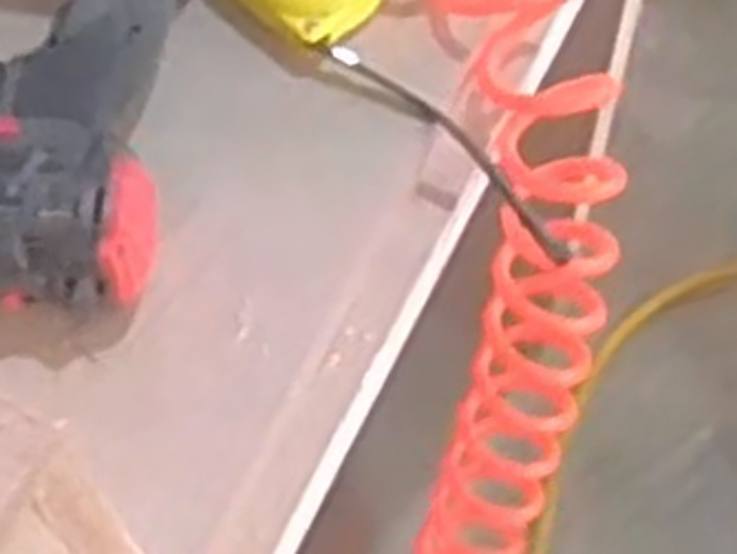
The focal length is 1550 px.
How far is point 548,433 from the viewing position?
83.3cm

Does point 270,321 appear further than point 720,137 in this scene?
No

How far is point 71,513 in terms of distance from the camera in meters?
0.436

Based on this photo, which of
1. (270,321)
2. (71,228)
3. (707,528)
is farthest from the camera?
(707,528)

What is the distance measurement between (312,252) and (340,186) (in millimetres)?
33

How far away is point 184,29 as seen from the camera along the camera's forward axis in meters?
0.691

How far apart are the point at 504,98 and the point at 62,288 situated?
22.3cm

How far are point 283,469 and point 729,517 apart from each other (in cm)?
105.6

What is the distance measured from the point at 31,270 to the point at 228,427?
0.100 meters

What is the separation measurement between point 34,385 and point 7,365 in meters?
0.013

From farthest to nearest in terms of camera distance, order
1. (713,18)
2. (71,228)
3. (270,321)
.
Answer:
1. (713,18)
2. (270,321)
3. (71,228)

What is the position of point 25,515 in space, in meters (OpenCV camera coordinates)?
(-0.088, 0.061, 0.406)

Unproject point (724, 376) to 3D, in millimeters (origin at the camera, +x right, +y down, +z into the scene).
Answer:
(371, 103, 1613)

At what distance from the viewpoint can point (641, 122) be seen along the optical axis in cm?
189.2

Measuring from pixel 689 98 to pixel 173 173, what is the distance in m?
1.296

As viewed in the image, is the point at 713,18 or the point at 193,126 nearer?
the point at 193,126

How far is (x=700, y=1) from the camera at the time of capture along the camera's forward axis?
1825mm

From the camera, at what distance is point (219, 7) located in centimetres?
68.5

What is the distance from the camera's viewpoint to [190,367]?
0.629m

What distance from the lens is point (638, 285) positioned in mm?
1899

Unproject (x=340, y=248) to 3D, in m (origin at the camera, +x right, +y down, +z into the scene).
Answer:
(-0.012, -0.012, 0.664)

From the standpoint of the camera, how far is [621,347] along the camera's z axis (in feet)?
5.468
